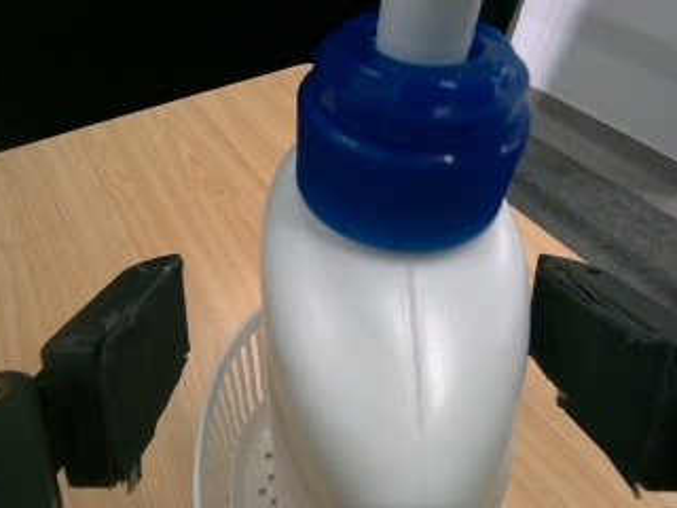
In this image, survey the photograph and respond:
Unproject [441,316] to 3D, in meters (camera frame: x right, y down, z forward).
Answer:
(0.013, 0.008, 0.060)

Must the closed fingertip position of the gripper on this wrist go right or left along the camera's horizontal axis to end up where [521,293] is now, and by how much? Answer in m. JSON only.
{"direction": "right", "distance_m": 0.023}

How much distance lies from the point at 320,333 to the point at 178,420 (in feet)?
0.774

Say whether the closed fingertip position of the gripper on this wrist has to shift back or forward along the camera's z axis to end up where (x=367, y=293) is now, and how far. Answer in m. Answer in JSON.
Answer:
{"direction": "back", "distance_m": 0.052}

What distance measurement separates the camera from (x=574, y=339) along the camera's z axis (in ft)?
0.264

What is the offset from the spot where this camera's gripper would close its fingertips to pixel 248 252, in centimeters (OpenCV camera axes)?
(-7.2, -0.7, 23.4)

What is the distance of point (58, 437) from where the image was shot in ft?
0.209

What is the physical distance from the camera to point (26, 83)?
764 mm

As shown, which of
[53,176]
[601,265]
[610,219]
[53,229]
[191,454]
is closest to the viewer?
[191,454]

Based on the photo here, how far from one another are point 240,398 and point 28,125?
85.9cm

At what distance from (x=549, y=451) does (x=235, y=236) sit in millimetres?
252

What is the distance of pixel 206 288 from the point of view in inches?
12.68

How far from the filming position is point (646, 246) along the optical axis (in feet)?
4.033

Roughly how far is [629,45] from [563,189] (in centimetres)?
43.2

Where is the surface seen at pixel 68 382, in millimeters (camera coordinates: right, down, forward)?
(-38, 18, 63)

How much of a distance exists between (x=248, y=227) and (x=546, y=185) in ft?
4.059

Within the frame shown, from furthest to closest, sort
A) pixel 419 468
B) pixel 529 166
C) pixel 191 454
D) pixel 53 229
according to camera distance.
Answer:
1. pixel 529 166
2. pixel 53 229
3. pixel 191 454
4. pixel 419 468

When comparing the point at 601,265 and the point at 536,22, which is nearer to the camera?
the point at 601,265

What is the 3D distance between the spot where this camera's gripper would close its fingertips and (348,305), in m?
0.053

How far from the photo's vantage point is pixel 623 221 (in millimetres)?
1290

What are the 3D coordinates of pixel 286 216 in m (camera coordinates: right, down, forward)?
(-0.008, -0.005, 0.066)

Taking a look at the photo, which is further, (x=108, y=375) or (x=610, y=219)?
(x=610, y=219)

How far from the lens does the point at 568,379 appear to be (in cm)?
8.3

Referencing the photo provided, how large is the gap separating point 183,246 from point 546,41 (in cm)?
153.2

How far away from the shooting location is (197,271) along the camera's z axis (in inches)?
13.09

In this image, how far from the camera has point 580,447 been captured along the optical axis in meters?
0.262

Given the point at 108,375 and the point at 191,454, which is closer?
the point at 108,375
